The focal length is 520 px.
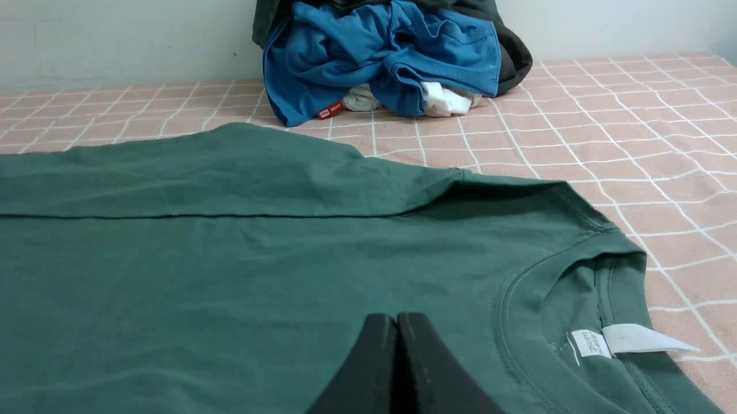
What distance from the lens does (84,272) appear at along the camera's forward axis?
37.8 cm

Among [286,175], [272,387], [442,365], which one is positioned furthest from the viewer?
[286,175]

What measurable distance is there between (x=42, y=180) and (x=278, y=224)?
0.773 ft

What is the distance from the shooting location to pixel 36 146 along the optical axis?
1.879ft

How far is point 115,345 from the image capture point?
12.80 inches

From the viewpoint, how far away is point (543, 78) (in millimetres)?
684

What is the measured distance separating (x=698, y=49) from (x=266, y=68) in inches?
23.33

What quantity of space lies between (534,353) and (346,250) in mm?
155

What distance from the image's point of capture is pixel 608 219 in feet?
1.29

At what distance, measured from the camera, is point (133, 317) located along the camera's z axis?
34.2 centimetres

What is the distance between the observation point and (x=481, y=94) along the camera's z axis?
0.59 metres

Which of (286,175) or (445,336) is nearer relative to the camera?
(445,336)

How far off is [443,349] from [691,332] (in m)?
0.28

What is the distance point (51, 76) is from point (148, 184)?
0.42 meters

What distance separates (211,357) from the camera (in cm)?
31.3

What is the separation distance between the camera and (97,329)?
0.34 metres

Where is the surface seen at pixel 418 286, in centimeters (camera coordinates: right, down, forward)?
(2.7, 4.8, 35.5)

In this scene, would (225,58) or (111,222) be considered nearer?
(111,222)

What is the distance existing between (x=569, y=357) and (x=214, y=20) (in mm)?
624

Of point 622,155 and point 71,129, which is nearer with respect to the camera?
point 622,155

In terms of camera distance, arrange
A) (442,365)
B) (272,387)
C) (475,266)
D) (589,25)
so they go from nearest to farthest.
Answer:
(442,365)
(272,387)
(475,266)
(589,25)

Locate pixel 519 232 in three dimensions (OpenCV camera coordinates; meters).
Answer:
(0.107, 0.012, 0.401)

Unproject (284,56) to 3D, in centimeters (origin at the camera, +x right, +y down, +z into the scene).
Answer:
(-10.5, -17.9, 58.2)
